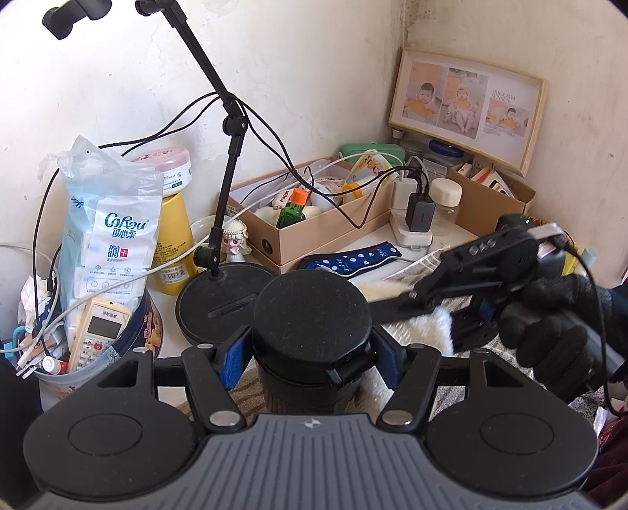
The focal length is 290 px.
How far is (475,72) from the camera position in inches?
19.25

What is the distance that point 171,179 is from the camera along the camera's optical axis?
13.63 inches

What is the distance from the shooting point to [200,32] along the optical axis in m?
0.33

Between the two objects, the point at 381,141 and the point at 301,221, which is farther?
the point at 381,141

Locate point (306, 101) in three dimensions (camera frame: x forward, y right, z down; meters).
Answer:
(0.535, -0.010, -0.324)

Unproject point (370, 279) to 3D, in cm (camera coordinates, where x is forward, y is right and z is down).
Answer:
(46.5, 9.5, 3.0)

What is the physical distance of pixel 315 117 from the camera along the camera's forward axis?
0.57 metres

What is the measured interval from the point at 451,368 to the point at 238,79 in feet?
1.68

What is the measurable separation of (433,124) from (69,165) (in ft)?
2.36

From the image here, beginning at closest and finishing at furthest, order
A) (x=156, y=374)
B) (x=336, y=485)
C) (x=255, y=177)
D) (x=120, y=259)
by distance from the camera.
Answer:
(x=336, y=485) → (x=156, y=374) → (x=120, y=259) → (x=255, y=177)

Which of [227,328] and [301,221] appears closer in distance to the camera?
[227,328]

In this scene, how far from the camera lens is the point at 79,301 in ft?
0.77

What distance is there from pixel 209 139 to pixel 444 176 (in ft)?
1.66

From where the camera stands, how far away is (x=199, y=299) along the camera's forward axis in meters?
0.39

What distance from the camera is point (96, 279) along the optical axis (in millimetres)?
248

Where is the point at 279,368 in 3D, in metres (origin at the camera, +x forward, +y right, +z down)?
(0.115, -0.013, 0.044)

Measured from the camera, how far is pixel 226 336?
348 mm

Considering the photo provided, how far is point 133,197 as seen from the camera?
0.25m

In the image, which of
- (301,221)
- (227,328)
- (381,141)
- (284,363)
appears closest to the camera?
(284,363)

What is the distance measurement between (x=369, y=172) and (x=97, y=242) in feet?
1.66

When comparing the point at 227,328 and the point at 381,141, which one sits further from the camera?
the point at 381,141

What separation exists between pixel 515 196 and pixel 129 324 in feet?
2.45

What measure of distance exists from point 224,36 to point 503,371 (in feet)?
1.74
